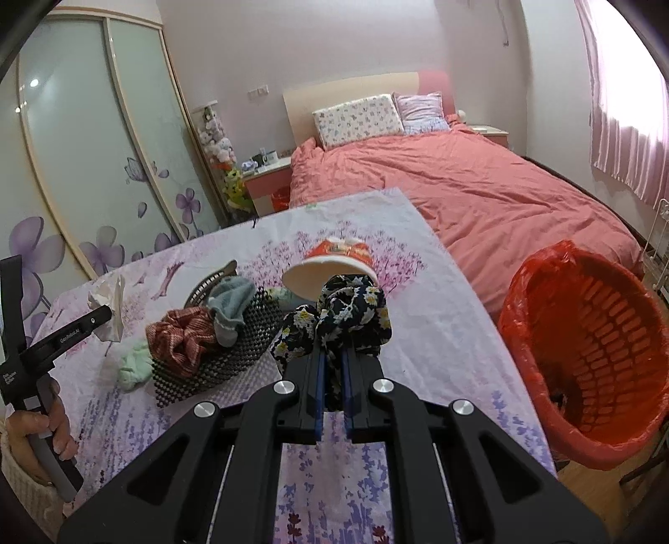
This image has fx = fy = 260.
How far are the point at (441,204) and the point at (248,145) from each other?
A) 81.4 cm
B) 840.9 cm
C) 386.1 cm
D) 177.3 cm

D

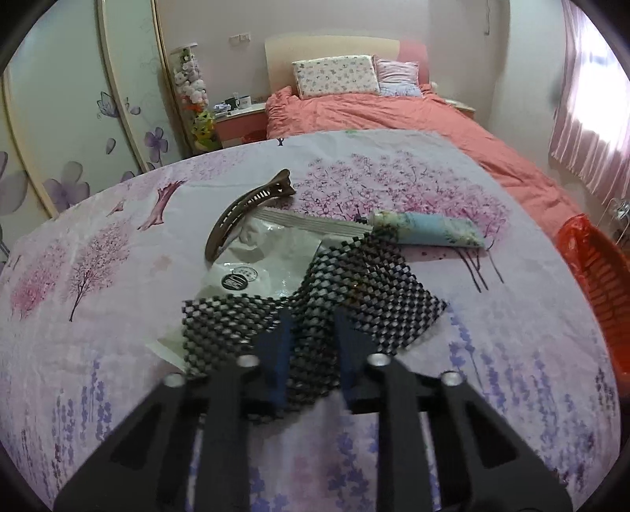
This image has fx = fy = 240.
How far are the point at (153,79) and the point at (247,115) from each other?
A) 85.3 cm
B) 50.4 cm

A

